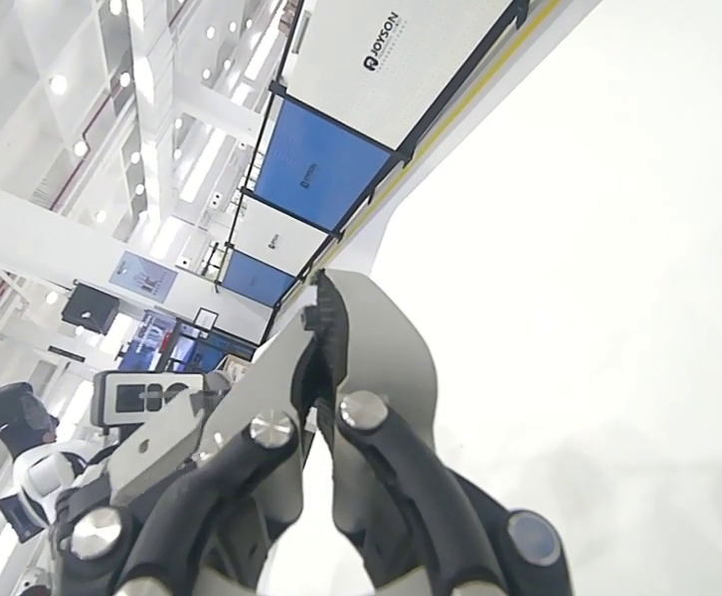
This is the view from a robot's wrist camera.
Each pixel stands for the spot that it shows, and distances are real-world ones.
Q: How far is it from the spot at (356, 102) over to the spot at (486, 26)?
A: Somewhere around 0.90 m.
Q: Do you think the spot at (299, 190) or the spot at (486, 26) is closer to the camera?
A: I'd say the spot at (486, 26).
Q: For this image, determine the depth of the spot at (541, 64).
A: About 0.46 m.
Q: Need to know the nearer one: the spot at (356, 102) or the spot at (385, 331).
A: The spot at (385, 331) is closer to the camera.
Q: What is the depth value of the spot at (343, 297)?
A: Somewhere near 0.12 m.
